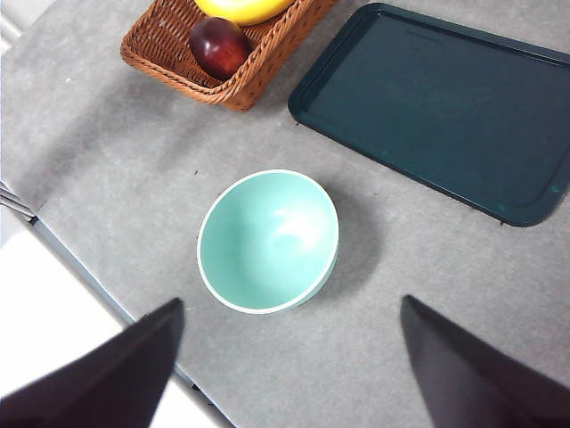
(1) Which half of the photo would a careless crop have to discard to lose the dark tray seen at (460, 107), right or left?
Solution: right
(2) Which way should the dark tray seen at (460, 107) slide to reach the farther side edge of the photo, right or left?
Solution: left
